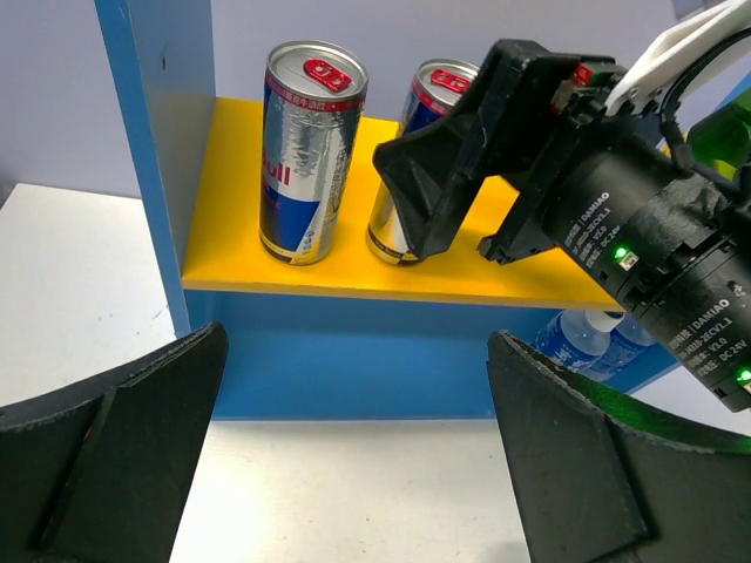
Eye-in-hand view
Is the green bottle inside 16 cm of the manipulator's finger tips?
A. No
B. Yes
A

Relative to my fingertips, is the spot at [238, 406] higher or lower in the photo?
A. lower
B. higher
A

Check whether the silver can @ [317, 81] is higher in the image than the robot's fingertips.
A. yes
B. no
A

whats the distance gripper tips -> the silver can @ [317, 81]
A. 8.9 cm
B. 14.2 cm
B

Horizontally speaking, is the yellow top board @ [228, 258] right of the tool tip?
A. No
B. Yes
A

